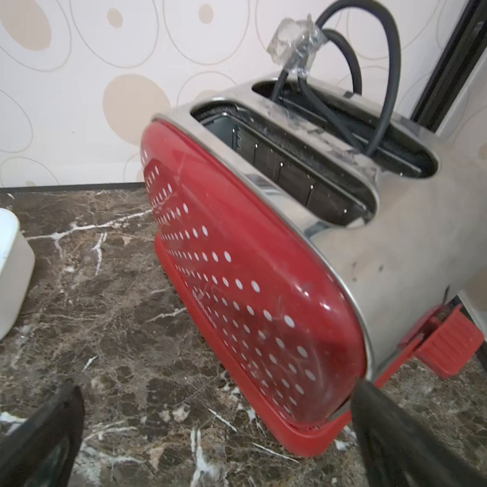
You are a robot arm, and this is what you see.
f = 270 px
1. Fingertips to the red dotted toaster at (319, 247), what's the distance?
7.4 centimetres
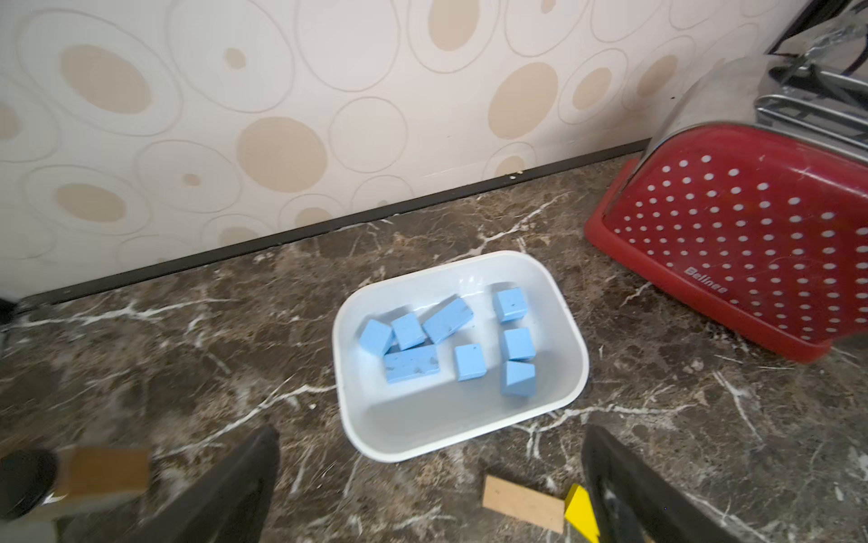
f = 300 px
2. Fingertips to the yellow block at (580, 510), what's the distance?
28.2 centimetres
